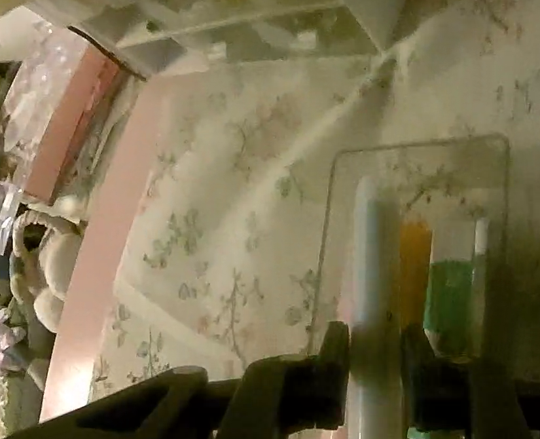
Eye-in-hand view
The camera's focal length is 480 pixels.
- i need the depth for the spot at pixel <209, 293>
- 27.3 cm
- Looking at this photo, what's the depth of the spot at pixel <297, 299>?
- 23.4 cm
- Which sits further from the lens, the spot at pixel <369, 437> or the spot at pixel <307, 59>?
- The spot at pixel <307, 59>
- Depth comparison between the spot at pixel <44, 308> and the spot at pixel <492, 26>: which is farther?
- The spot at pixel <44, 308>
